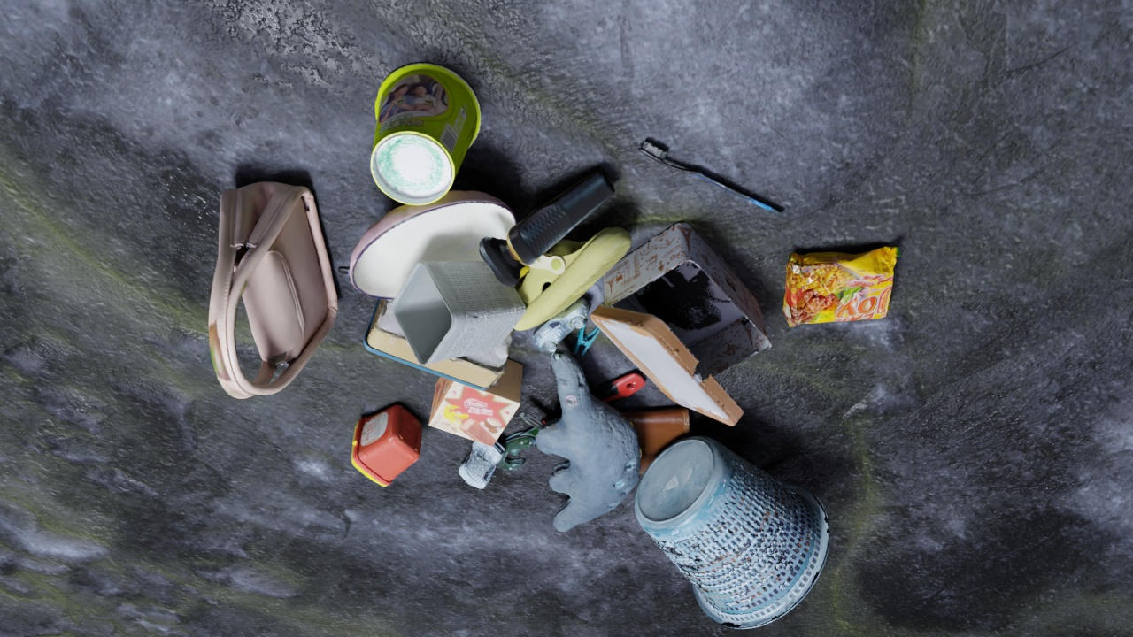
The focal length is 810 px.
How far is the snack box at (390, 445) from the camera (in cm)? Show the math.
Opposite edges: (387, 406), (387, 486)
Physical size ≈ 11.1 cm
Size in the image = 486 - 406 = 80 px
Distance from the camera = focal length · physical size / size in the image = 810 · 11.1 / 80 = 112.4 cm
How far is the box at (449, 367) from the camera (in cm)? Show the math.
Opposite edges: (370, 321), (503, 372)
Physical size ≈ 17.5 cm
Size in the image = √((503 - 370)² + (372 - 321)²) = 142 px
Distance from the camera = focal length · physical size / size in the image = 810 · 17.5 / 142 = 99.8 cm
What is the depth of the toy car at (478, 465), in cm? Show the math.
Opposite edges: (498, 442), (472, 487)
Physical size ≈ 7.5 cm
Size in the image = √((498 - 472)² + (487 - 442)²) = 52 px
Distance from the camera = focal length · physical size / size in the image = 810 · 7.5 / 52 = 116.8 cm
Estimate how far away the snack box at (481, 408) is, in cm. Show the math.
Opposite edges: (431, 404), (520, 403)
Physical size ≈ 11.7 cm
Size in the image = √((520 - 431)² + (404 - 403)²) = 89 px
Distance from the camera = focal length · physical size / size in the image = 810 · 11.7 / 89 = 106.5 cm
